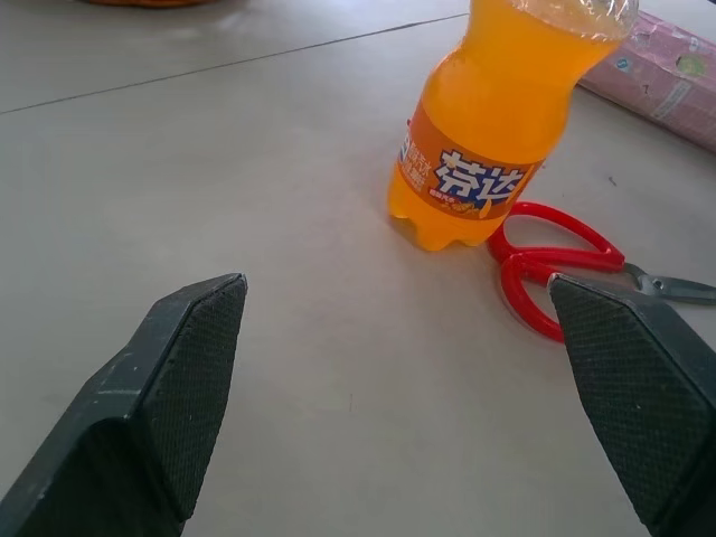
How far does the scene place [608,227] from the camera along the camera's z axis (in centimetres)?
25.0

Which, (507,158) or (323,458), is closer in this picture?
(323,458)

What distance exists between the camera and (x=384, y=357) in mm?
167

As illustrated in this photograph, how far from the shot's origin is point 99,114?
21.0 centimetres

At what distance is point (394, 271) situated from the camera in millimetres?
196

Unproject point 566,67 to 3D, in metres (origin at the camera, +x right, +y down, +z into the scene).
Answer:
(0.069, -0.068, 0.146)

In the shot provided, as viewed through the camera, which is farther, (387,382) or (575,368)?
(387,382)

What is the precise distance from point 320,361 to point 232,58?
204 mm

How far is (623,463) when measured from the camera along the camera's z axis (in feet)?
0.241

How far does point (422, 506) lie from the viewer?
5.33 inches

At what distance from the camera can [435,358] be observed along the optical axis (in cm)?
17.1

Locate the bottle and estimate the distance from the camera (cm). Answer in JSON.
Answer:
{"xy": [491, 123], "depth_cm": 15.9}

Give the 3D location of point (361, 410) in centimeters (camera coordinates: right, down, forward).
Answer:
(0.1, 4.8, 15.1)

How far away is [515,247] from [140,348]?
0.191m

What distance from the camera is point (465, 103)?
0.521ft

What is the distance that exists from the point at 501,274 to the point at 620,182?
139mm

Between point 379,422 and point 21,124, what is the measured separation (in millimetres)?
201
